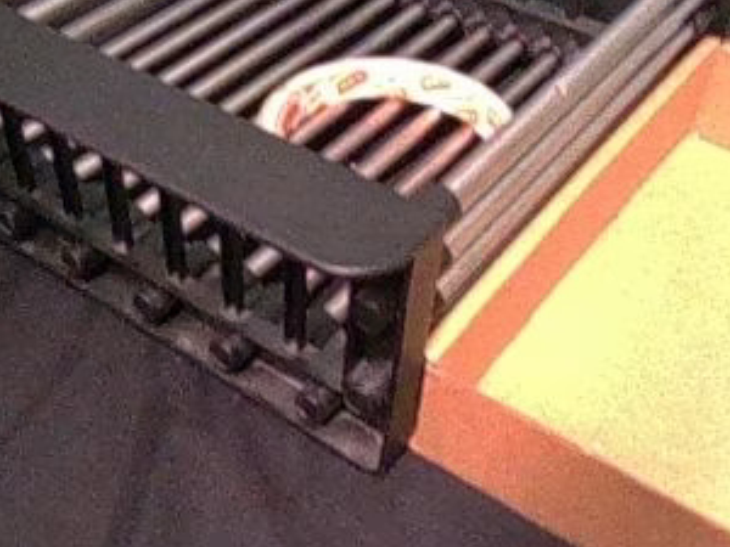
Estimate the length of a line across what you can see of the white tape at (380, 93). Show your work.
Physical size ≈ 8.6 cm
Edges: (263, 100), (502, 97)
Apparent size = √((502 - 263)² + (100 - 97)²) = 239 px
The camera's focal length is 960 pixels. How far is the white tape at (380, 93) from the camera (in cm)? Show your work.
Distance = focal length · physical size / apparent size = 960 · 8.6 / 239 = 34.5 cm
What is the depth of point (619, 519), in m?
0.234
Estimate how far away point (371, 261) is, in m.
0.197
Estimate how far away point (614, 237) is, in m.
0.333
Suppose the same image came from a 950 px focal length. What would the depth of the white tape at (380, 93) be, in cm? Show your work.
Distance = focal length · physical size / apparent size = 950 · 8.6 / 239 = 34.2 cm
